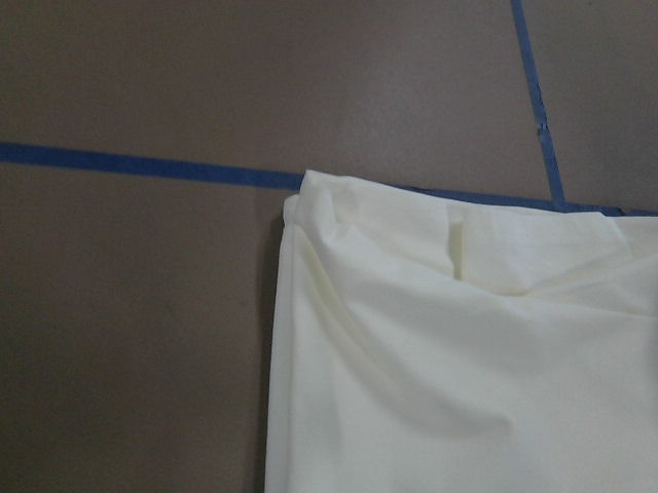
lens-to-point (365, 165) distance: 30.0 cm
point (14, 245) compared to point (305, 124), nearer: Point (14, 245)
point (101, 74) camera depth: 26.9 cm
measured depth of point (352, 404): 23.5 cm
